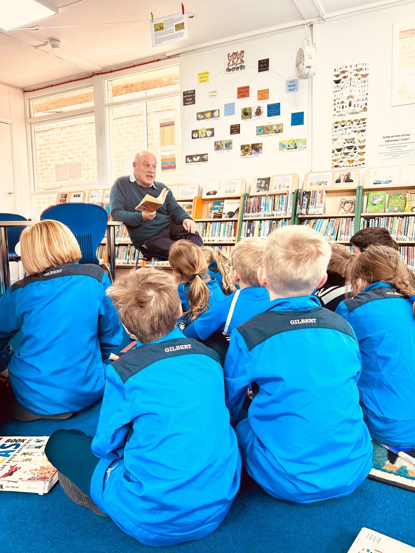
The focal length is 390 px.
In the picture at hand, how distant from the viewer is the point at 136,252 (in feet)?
18.4

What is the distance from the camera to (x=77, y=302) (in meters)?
1.72

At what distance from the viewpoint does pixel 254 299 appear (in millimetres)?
1704

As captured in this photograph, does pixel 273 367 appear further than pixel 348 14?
No

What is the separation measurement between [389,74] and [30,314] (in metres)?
4.49

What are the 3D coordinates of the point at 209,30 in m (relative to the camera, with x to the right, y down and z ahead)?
(0.02, -3.09, 4.88)

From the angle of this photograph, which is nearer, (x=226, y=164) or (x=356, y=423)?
(x=356, y=423)

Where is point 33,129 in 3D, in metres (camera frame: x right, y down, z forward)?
(-3.14, -2.66, 7.02)

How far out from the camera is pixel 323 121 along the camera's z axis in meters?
4.65

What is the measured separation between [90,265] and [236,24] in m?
4.33

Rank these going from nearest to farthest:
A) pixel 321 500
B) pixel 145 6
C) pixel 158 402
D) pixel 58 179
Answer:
pixel 158 402 < pixel 321 500 < pixel 145 6 < pixel 58 179

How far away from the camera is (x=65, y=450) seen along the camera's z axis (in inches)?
46.4

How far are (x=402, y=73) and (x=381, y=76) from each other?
21cm

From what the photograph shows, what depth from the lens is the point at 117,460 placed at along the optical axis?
110 cm

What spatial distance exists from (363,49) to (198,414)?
4.81m

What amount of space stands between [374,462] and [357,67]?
445 cm

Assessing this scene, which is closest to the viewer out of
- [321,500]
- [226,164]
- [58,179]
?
[321,500]

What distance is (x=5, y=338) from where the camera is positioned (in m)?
1.77

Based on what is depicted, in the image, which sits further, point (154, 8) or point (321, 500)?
point (154, 8)

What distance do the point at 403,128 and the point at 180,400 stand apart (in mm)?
4417

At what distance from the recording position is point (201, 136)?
5.40 m

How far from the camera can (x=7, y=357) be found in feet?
6.70

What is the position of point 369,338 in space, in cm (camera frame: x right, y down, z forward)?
(60, 23, 144)
